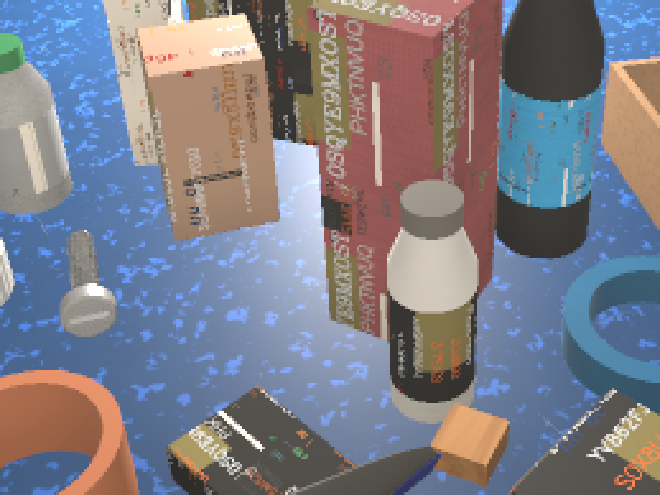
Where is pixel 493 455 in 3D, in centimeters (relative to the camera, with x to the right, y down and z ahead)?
(8.0, 10.1, 52.7)

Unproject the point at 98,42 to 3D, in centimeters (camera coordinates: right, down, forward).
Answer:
(-19.6, -17.5, 91.8)

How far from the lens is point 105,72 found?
2.872 ft

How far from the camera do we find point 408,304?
51.8 cm

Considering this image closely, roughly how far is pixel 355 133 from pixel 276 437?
15.3 centimetres

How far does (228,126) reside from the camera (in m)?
0.65

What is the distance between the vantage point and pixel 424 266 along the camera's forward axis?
1.656 ft

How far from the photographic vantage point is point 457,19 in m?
0.49

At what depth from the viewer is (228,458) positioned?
525mm

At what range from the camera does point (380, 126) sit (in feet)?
1.71

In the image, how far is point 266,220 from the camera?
70.4cm
